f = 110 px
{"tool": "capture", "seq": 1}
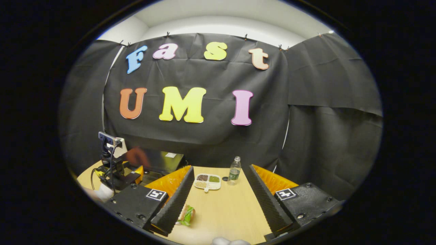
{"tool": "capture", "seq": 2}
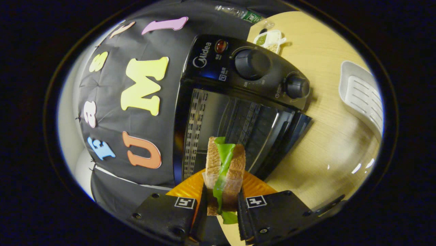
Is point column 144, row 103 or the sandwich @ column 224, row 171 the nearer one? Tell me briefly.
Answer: Looks like the sandwich @ column 224, row 171.
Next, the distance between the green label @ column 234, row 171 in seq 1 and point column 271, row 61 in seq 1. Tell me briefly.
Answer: Looks like 42 in.
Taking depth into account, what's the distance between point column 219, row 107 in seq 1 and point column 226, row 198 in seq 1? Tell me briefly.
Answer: Just about 27 in.
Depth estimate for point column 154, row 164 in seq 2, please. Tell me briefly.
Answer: Roughly 26 in from the viewpoint.
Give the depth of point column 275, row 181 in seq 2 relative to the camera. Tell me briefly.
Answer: It's roughly 7 in from the lens.
